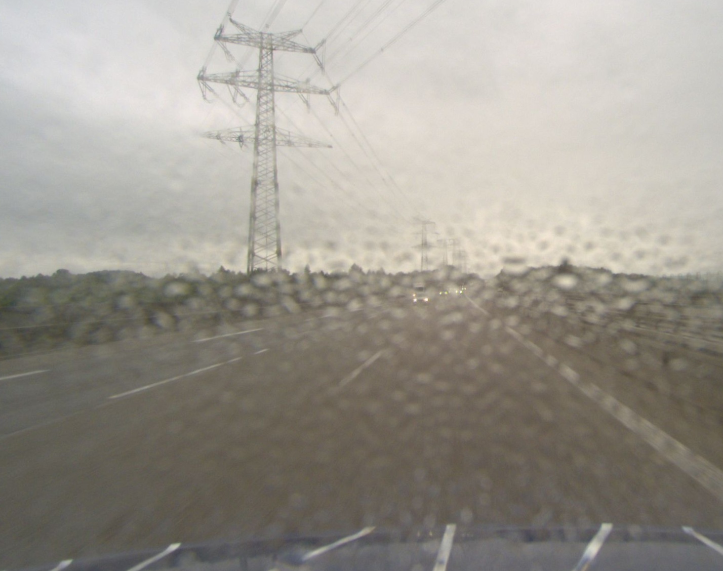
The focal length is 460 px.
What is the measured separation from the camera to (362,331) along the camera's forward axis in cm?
1994

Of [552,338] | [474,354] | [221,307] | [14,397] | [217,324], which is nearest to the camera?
[14,397]

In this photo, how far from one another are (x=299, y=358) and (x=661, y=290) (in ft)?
179

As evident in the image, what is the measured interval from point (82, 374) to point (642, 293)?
6342cm

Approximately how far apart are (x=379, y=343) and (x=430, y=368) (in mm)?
5355

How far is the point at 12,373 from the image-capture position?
514 inches

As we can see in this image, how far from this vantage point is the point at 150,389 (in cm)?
974

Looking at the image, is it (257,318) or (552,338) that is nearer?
(552,338)

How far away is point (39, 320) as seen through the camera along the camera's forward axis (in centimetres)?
1968

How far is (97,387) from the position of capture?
404 inches

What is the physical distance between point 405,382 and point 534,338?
7687 millimetres

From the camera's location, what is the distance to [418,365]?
34.1 ft

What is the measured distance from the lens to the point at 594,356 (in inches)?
382

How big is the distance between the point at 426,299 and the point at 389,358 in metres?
40.4

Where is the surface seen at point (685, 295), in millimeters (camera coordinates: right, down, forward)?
(35963, 1043, 45053)

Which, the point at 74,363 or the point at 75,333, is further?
the point at 75,333

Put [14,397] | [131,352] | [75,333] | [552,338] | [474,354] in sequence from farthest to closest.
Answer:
[75,333] → [131,352] → [552,338] → [474,354] → [14,397]

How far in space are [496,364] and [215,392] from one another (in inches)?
223

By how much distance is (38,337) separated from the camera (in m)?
18.6

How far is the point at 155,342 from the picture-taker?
19.5 m

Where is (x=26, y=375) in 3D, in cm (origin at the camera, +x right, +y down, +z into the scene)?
(-756, 213, 1252)

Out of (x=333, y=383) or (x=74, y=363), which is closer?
(x=333, y=383)

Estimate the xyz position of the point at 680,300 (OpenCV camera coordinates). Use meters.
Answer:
(34.38, 1.64, 43.82)
